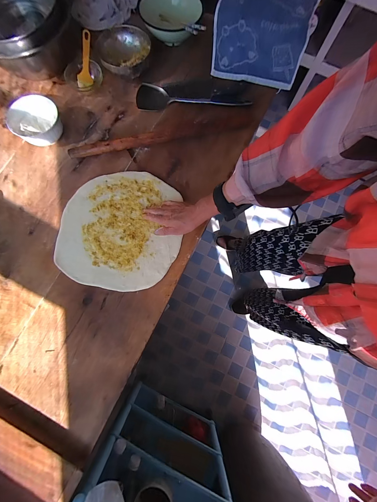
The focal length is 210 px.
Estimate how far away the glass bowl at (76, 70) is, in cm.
61.4
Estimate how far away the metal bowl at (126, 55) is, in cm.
61.3
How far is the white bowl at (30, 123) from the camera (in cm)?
57.0
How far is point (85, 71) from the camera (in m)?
0.592
